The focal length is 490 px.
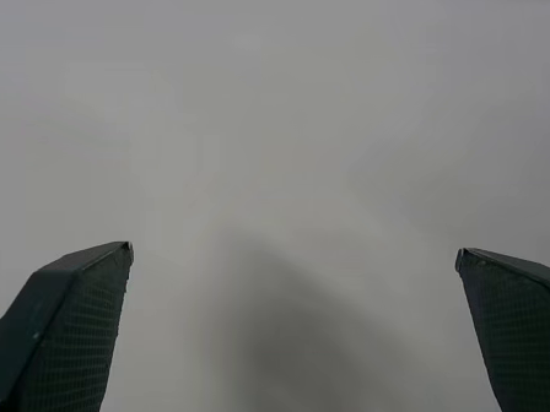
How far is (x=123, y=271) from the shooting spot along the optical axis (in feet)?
0.32

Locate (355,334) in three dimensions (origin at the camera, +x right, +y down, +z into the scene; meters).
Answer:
(0.021, 0.034, 0.128)

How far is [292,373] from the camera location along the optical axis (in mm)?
125

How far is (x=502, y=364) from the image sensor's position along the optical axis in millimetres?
84

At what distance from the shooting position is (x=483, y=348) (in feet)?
0.31

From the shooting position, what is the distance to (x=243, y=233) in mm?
150

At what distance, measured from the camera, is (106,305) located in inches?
3.36

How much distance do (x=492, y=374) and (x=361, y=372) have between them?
0.04 m

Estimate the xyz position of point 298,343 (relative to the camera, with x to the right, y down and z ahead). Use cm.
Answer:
(0.6, 3.7, 12.9)

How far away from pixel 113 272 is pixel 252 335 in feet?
0.17

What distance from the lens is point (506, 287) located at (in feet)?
0.28

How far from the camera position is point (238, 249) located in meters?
0.15

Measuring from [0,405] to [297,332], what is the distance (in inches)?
3.43

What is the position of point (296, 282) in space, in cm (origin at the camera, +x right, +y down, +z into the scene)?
(0.6, 2.2, 13.9)

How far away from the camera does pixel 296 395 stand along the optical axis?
122 millimetres

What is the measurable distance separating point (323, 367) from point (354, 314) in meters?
0.02

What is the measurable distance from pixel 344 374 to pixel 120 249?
6.5 centimetres
